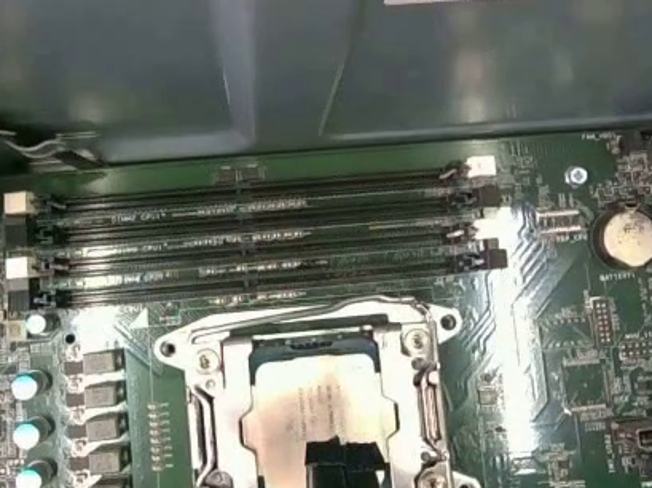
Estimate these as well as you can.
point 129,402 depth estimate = 20.8cm
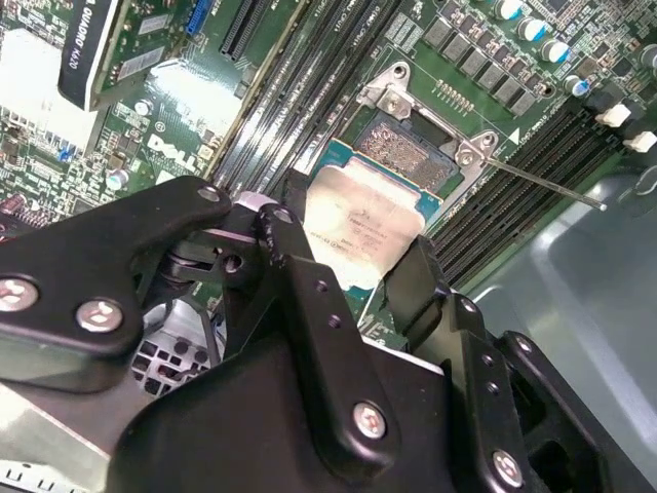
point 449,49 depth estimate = 17.4cm
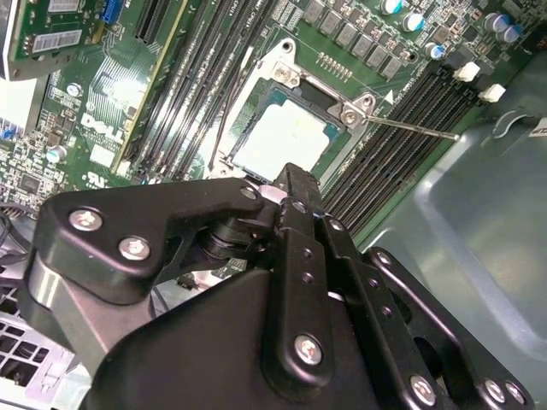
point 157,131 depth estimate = 20.5cm
